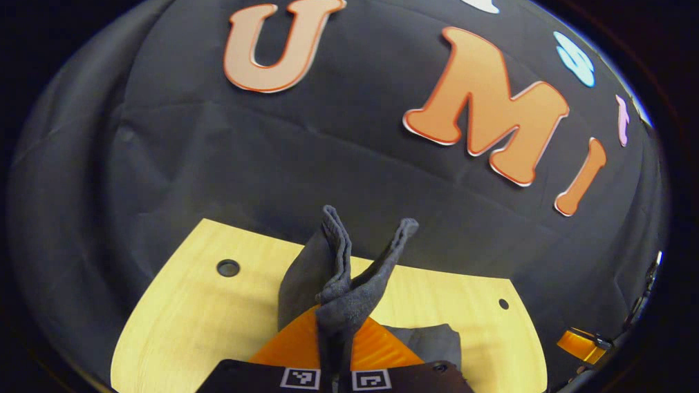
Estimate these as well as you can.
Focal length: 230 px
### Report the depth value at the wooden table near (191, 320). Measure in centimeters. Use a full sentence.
Seen from the camera, the wooden table near (191, 320) lies at a depth of 29.3 cm.

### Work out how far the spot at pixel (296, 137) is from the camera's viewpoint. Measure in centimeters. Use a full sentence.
The estimated depth of the spot at pixel (296, 137) from the camera is 48.7 cm.

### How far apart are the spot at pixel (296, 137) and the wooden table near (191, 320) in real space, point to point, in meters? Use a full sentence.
A straight line from the spot at pixel (296, 137) to the wooden table near (191, 320) would be 0.517 m long.

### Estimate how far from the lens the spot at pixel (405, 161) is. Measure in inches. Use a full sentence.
From the viewpoint of this photo, the spot at pixel (405, 161) is 19.9 in away.

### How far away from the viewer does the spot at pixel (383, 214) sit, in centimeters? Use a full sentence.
The spot at pixel (383, 214) is at a depth of 59.6 cm.

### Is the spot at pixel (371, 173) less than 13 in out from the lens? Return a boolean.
False

